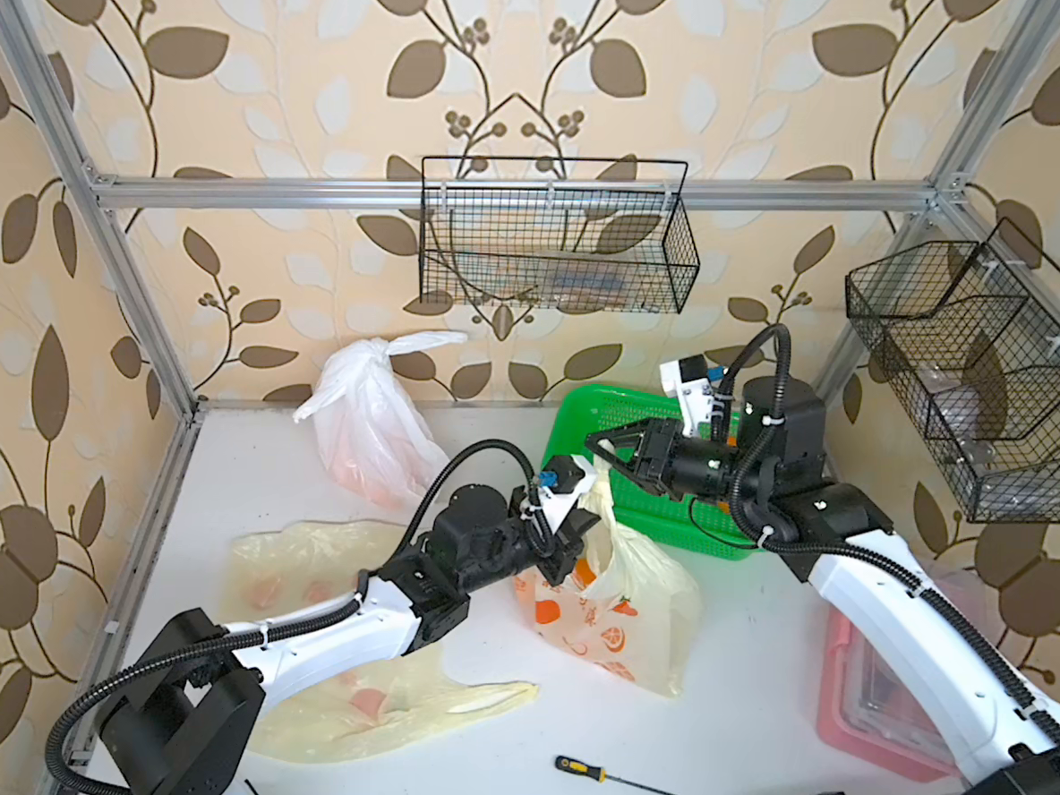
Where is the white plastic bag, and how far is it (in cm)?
(379, 446), 100.2 cm
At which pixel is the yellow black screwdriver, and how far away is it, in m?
(577, 766), 0.821 m
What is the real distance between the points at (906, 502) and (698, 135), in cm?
63.1
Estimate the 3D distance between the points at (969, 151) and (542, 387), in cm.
68.7
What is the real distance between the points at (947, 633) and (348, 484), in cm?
80.4
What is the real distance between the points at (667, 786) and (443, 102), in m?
0.910
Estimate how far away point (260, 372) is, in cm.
119.7
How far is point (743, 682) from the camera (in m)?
0.908
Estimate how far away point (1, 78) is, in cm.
79.1
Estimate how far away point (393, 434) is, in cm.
101.3
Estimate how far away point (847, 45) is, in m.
0.803
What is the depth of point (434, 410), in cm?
123.4
